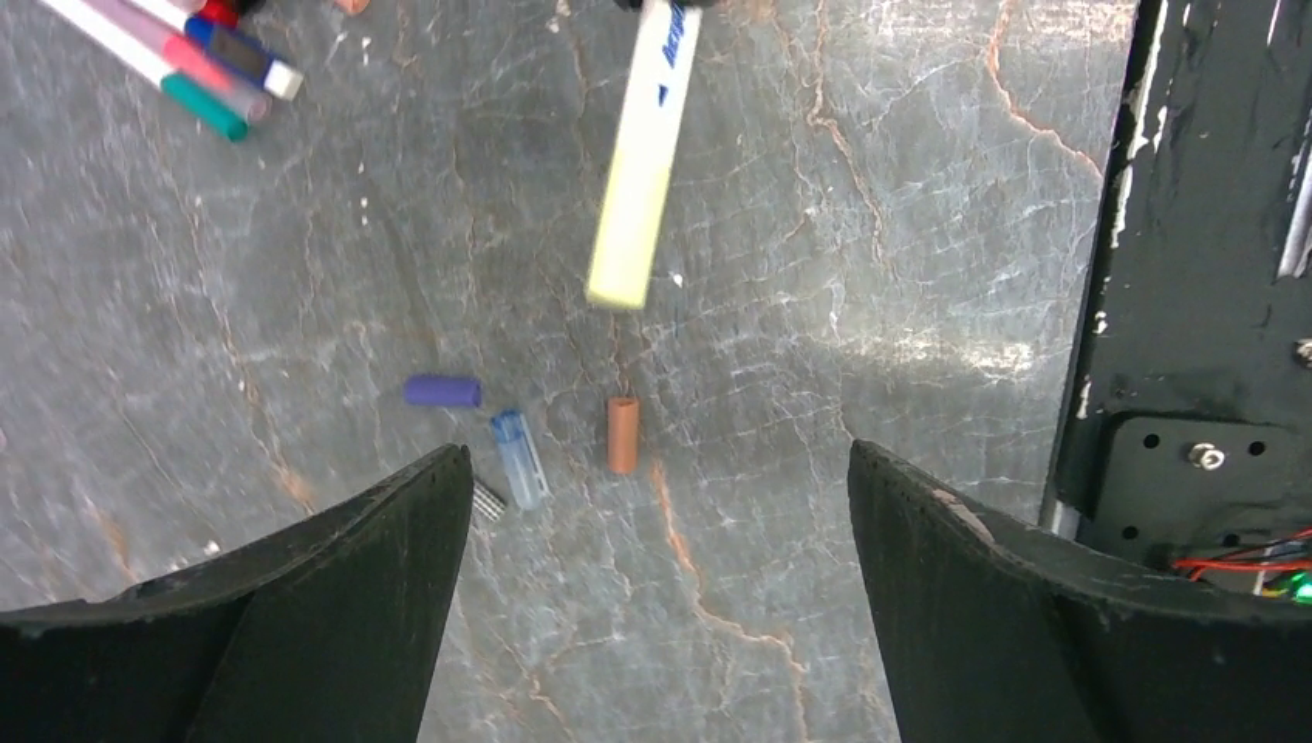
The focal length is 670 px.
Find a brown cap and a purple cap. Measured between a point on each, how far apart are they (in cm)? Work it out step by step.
Brown cap: pixel (621, 406), depth ≈ 27.5 cm
Purple cap: pixel (430, 390), depth ≈ 28.0 cm
Offset in the image plane ≈ 8.0 cm
Depth offset = 28.0 − 27.5 = 0.5 cm
Straight-line distance = √(offset in the image plane² + depth offset²) = √(8.0² + 0.5²) = 8.0 cm
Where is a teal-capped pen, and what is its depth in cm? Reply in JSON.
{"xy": [166, 78], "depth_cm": 25.6}
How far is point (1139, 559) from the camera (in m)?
0.278
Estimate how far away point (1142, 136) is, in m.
0.246
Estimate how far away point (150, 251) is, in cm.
28.4
